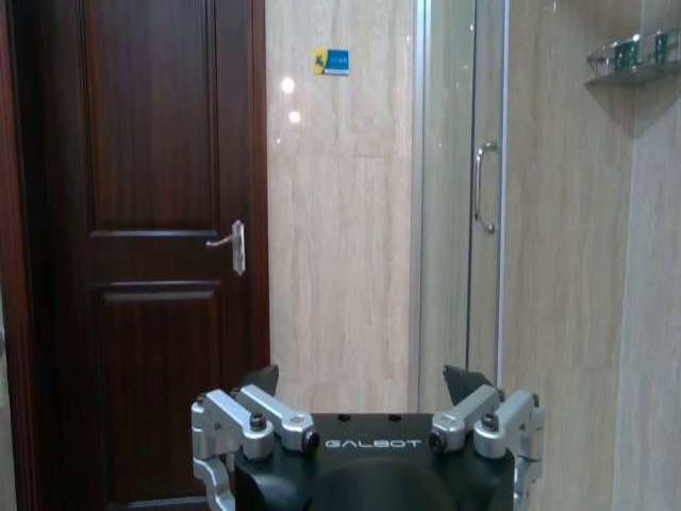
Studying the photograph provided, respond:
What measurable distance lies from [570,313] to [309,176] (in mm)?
1129

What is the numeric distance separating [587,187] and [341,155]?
1.01 metres

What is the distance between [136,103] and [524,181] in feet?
4.78

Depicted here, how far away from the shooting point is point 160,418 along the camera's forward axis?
1268 millimetres

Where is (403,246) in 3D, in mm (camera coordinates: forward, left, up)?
(1269, -216, 43)

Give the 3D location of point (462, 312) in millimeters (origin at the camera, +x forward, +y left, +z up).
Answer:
(945, -322, -104)

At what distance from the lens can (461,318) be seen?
0.96 metres

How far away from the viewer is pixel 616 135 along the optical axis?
137.8cm

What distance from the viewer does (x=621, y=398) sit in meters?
1.42

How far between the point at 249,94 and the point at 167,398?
2.899 feet

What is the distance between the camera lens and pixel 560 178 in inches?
53.62

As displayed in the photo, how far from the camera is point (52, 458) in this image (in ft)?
3.87

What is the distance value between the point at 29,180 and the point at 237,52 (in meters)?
0.75

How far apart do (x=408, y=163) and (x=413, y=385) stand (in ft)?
2.01

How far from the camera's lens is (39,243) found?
1.13 metres

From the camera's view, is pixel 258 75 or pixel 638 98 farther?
pixel 638 98

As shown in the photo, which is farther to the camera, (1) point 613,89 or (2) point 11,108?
(1) point 613,89

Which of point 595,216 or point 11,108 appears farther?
point 595,216

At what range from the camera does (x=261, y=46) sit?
1.15 m

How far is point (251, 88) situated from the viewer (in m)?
1.16

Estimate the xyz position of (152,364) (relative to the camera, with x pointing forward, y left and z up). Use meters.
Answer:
(1.256, 0.711, -0.284)
